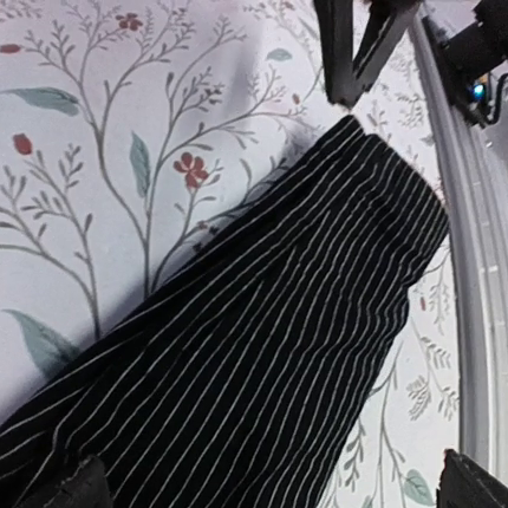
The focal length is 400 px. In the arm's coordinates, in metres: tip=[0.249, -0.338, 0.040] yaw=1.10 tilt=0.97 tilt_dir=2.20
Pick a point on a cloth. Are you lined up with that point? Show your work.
Cloth: at (217, 404)
Where the gripper would land if it went straight down: (227, 472)
Error right in the image ≈ -0.004 m
Error up in the image ≈ 0.021 m
Image right, in the arm's axes = (cos(yaw), sin(yaw)) = (cos(1.10), sin(1.10)) = (0.454, 0.891)
Image up, in the arm's axes = (-sin(yaw), cos(yaw)) = (-0.891, 0.454)
Move = error right × image right + error up × image up = -0.004 × (0.454, 0.891) + 0.021 × (-0.891, 0.454) = (-0.021, 0.006) m
Target = tip + move = (0.249, -0.338) + (-0.021, 0.006) = (0.228, -0.332) m
Length of the move = √((-0.021)² + 0.006²) = 0.022 m
Lined up (within 0.02 m)? 0.022 ≥ 0.02, so no
